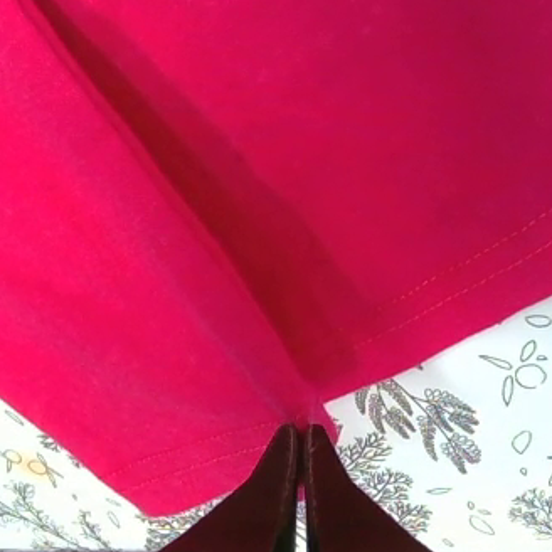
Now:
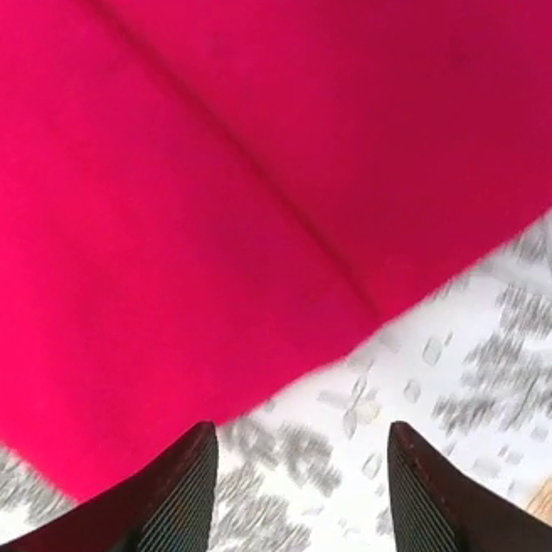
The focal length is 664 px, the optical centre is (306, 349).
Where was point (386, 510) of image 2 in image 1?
[526, 493]
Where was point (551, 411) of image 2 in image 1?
out of view
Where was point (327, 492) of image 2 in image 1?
[463, 468]
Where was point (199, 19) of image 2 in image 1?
out of view
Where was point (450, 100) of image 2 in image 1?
out of view
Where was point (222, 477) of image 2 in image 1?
[346, 444]
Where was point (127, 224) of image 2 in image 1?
[299, 131]
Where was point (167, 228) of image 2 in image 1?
[348, 138]
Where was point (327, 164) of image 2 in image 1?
out of view
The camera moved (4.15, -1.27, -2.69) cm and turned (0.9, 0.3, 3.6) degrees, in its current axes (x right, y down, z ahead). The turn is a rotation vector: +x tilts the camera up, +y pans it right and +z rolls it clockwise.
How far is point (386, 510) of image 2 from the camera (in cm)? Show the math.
In image 1: (526, 493)
Lens distortion: small
Without the rotation = (526, 493) rotated by (-0.9, -0.3, -3.6) degrees = (532, 490)
Shift in x = 532 - 386 = 146 px
Pixels from centre = 532 - 306 = 226 px
Depth = (focal length × move right - pixels from centre × move ahead) / shift = (664 × 4.15 - 226 × (-2.69)) / 146 = (2755.6 - (-607.94)) / 146 = 3363.54 / 146 = 23.0 cm
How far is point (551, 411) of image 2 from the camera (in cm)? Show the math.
In image 1: out of view, so can't triangulate
Depth ≈ 19.7 cm
